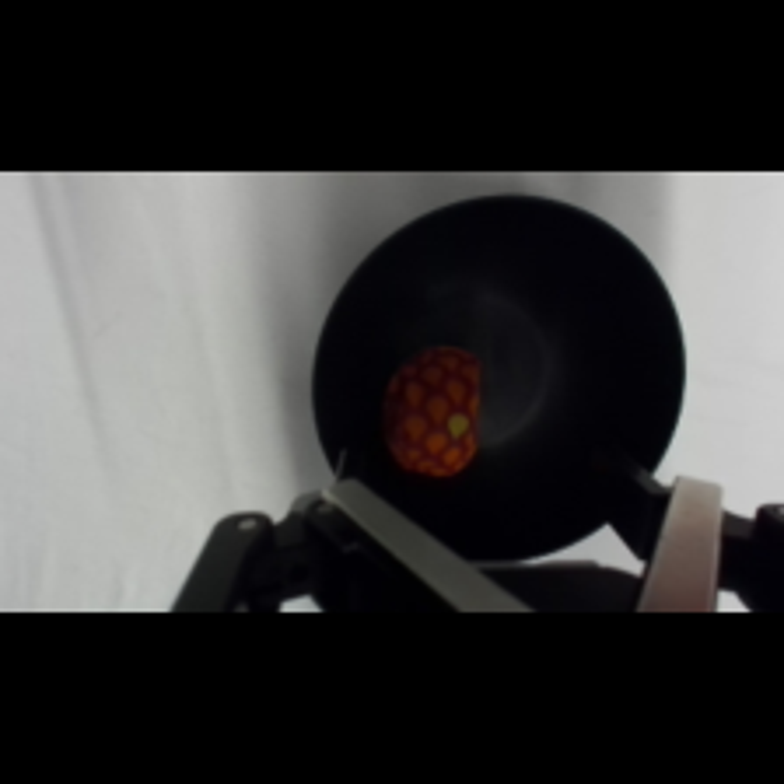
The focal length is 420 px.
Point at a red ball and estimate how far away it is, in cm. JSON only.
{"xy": [432, 414], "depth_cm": 23.7}
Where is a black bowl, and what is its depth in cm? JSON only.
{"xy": [509, 376], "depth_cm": 25.2}
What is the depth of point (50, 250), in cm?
22.8
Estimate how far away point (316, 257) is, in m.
0.236
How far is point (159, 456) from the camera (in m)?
0.254
